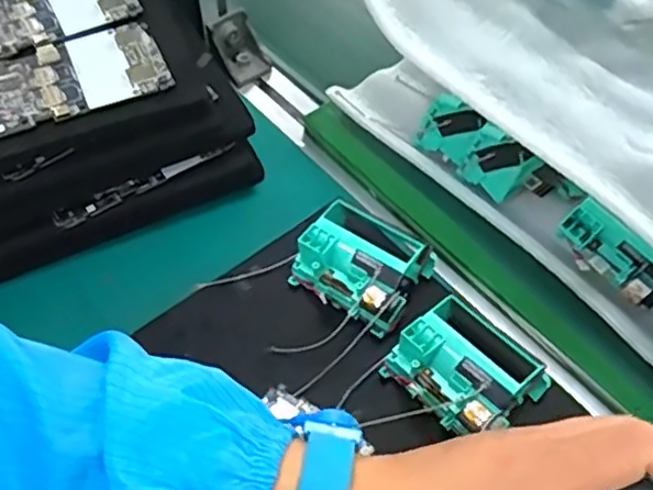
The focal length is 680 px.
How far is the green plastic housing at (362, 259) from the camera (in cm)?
40.3
